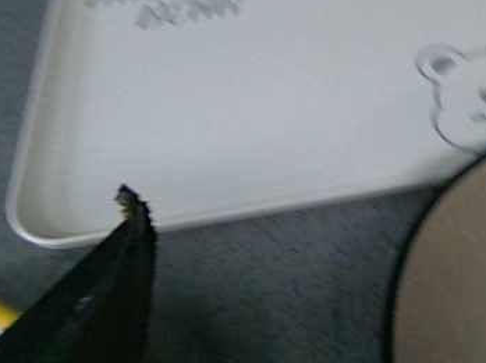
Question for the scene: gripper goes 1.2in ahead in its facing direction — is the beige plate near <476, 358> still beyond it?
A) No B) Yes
B) Yes
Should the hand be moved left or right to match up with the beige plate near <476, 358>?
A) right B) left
A) right
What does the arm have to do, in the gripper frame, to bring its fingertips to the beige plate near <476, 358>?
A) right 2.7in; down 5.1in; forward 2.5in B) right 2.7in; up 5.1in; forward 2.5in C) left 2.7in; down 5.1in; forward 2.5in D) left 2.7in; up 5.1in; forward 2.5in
A) right 2.7in; down 5.1in; forward 2.5in
